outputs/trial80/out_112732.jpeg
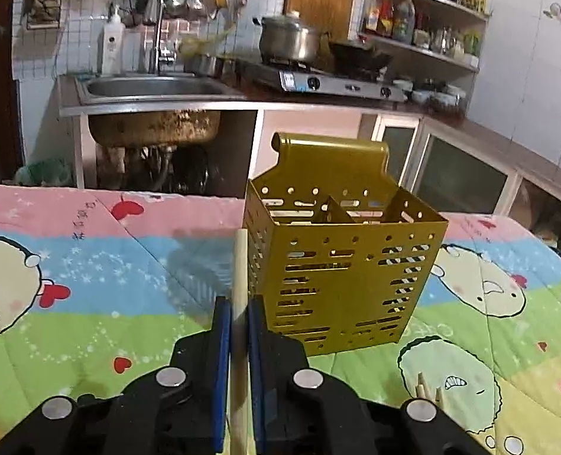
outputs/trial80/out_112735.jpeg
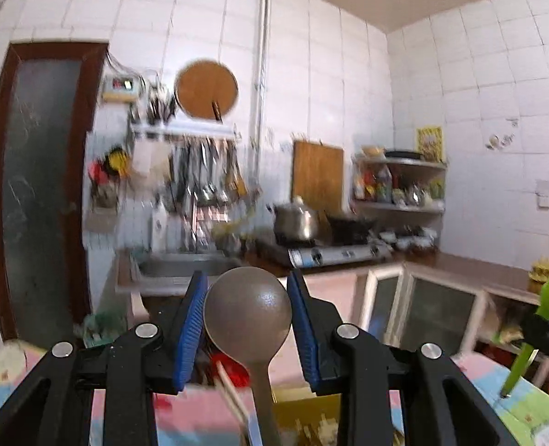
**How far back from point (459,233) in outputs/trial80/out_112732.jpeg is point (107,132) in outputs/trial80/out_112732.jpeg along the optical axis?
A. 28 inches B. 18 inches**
B

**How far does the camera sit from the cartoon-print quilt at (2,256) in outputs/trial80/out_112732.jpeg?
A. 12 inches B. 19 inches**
A

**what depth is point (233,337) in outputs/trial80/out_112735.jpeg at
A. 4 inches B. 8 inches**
A

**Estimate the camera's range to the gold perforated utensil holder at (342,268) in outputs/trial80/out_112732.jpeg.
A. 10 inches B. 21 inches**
A

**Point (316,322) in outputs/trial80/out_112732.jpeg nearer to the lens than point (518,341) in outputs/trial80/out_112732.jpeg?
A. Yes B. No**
A

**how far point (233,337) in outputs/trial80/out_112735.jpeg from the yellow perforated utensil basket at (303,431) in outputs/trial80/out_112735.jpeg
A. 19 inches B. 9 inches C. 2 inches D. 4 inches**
B

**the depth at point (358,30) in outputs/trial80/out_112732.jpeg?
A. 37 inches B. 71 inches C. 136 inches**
B

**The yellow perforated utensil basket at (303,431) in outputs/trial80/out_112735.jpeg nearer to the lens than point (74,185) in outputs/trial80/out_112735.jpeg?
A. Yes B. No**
A

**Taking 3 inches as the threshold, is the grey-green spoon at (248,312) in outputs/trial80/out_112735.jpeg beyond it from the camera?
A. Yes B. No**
A

